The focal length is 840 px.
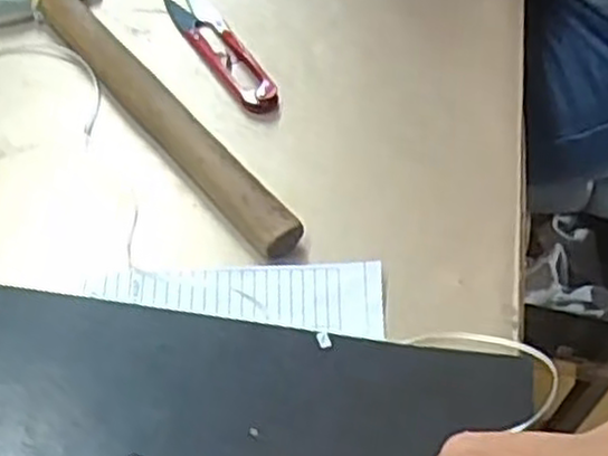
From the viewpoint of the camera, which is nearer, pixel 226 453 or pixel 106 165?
pixel 226 453

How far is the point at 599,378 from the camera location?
101.6 cm

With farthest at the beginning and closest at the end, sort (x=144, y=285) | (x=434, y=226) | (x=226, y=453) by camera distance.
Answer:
(x=434, y=226)
(x=144, y=285)
(x=226, y=453)

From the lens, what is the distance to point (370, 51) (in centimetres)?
52.5

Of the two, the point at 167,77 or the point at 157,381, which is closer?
the point at 157,381

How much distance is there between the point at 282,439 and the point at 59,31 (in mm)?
292

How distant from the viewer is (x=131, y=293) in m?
0.399

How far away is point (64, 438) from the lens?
0.334m

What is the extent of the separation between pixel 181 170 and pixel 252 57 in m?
0.103

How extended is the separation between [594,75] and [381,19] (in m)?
0.215

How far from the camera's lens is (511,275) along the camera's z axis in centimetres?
43.1

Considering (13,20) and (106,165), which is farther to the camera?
(13,20)

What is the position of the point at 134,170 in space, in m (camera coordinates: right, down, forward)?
(-0.091, -0.031, 0.453)

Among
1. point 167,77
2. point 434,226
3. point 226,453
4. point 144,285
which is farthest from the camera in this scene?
point 167,77

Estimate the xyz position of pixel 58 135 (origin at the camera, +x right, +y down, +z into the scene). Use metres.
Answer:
(-0.134, -0.050, 0.462)

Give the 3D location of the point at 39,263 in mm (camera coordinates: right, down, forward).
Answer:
(-130, 17, 412)

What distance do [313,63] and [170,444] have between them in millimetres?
269

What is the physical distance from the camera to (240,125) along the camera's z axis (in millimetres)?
480

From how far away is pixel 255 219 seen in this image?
418 millimetres

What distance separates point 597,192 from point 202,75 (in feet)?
1.411

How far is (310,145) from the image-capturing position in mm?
474

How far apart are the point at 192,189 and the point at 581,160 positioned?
390 millimetres

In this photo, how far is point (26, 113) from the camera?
0.470 m
